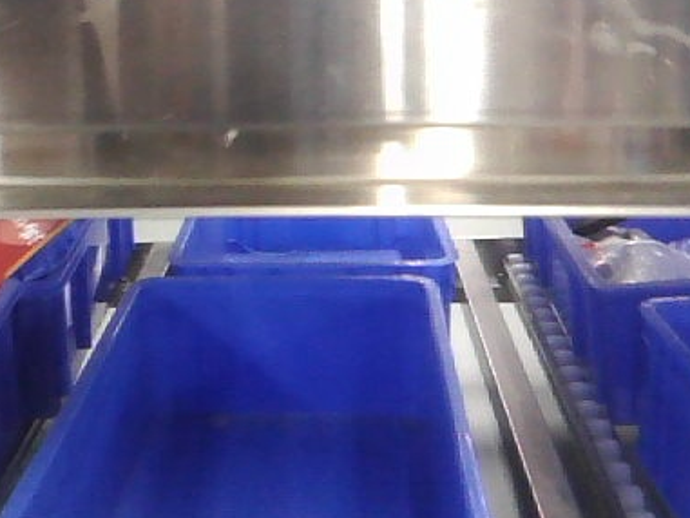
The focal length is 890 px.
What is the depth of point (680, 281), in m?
0.909
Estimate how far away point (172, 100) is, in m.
0.301
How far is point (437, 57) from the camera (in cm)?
29.4
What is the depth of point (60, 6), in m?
0.293
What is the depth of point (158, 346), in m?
0.952
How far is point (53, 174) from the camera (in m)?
0.341
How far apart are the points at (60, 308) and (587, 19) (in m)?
0.809
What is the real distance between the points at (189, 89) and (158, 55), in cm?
1.5
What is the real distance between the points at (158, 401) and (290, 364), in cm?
15.0
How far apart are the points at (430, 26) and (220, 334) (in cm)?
72.1
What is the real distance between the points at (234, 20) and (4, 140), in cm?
10.9
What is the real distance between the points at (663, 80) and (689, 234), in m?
1.158
